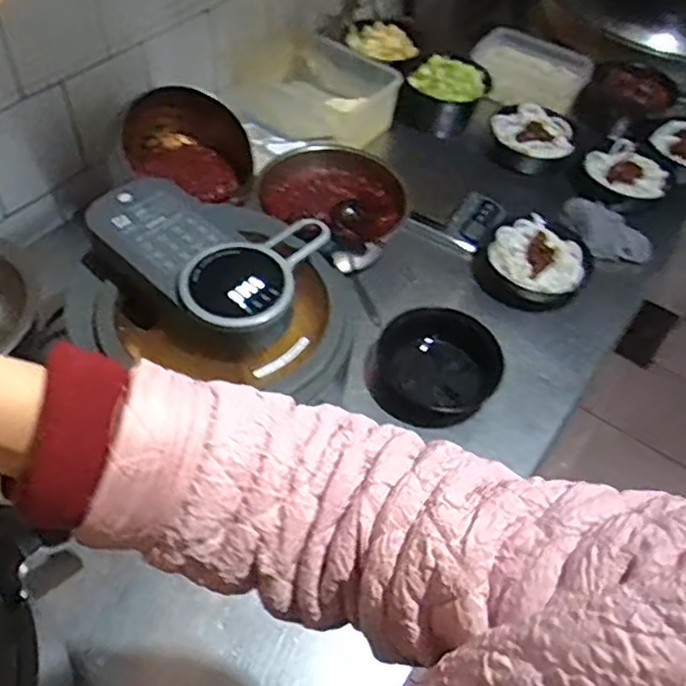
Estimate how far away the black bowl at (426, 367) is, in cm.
92.5
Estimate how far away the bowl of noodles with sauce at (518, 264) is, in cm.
105.9
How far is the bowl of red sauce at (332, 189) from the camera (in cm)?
108.0
